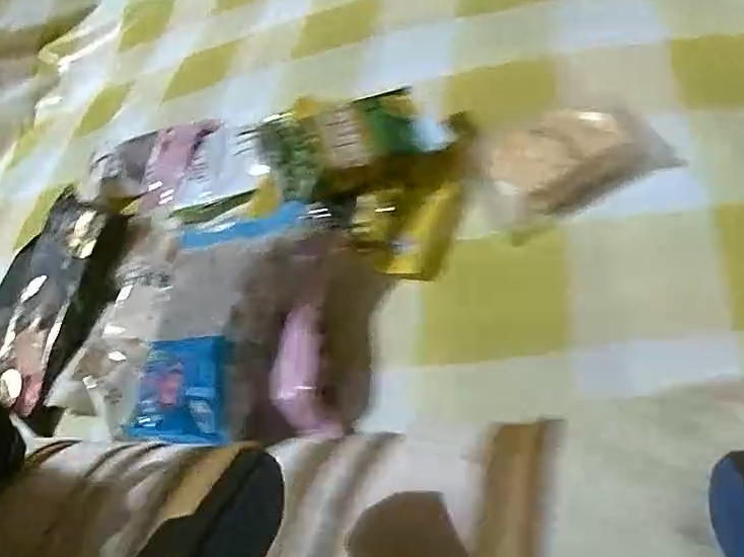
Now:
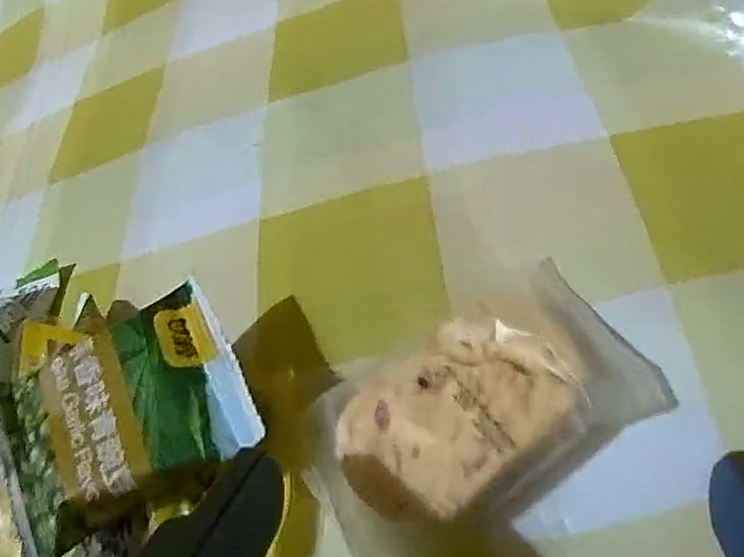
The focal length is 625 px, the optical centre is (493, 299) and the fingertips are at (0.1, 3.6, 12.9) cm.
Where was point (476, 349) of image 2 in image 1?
[568, 118]
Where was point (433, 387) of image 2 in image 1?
[542, 133]
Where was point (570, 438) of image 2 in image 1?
[616, 160]
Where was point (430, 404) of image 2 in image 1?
[539, 140]
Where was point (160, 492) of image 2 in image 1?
[380, 176]
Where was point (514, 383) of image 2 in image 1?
[586, 132]
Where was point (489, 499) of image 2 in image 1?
[564, 183]
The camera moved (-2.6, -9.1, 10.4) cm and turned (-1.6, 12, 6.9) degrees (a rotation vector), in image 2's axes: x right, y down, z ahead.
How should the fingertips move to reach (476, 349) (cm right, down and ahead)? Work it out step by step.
In image 1: (568, 118)
Lens distortion: small
Without the rotation = (568, 118) rotated by (1.6, -12, -6.9) degrees = (413, 99)
Shift in y = 99 − 349 = -250 px
Pixels from centre = 99 − 299 = -200 px
Depth = (focal length × move down − pixels from centre × move ahead) / shift = (625 × (-9.1) − (-200) × 10.4) / (-250) = (-5687.5 − (-2080)) / (-250) = -3607.5 / (-250) = 14.4 cm
Right of the camera = (x − centre x) × depth / focal length = (476 − 493) × 14.4 / 625 = -0.4 cm
Down from the camera = (y − centre y) × depth / focal length = (349 − 299) × 14.4 / 625 = 1.2 cm
From the fingertips = (right, down, depth) − fingertips = (-0.4, 1.2, 14.4) − (0.1, 3.6, 12.9) = (-0.5, -2.4, 1.5) cm
Is that point where the fingertips would close? no
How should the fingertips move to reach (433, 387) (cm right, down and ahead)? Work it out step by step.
In image 1: (542, 133)
Lens distortion: small
Without the rotation = (542, 133) rotated by (1.6, -12, -6.9) degrees = (389, 116)
Shift in y = 116 − 387 = -271 px
Pixels from centre = 116 − 299 = -183 px
Depth = (focal length × move down − pixels from centre × move ahead) / shift = (625 × (-9.1) − (-183) × 10.4) / (-271) = (-5687.5 − (-1903.2)) / (-271) = -3784.3 / (-271) = 14.0 cm
Right of the camera = (x − centre x) × depth / focal length = (433 − 493) × 14.0 / 625 = -1.3 cm
Down from the camera = (y − centre y) × depth / focal length = (387 − 299) × 14.0 / 625 = 2.0 cm
From the fingertips = (right, down, depth) − fingertips = (-1.3, 2.0, 14.0) − (0.1, 3.6, 12.9) = (-1.4, -1.6, 1.1) cm
Is that point where the fingertips would close? maybe
